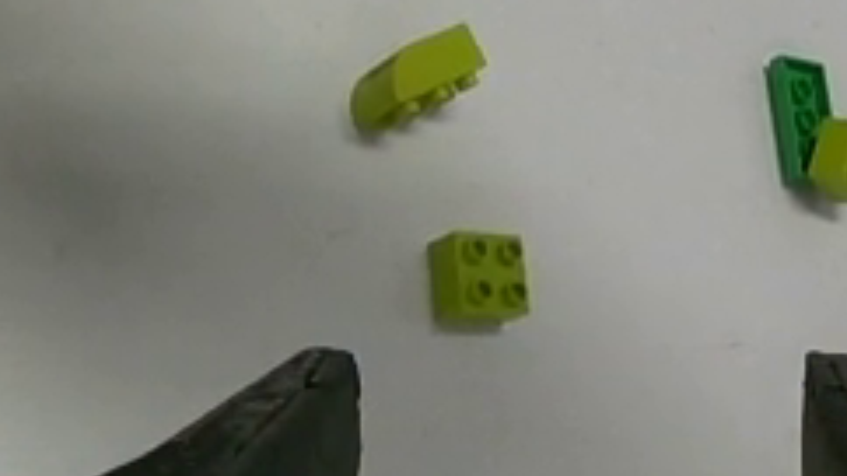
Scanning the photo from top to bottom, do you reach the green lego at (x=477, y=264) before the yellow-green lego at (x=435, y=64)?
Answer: no
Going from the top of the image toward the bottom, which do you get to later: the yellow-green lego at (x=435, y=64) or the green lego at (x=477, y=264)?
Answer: the green lego
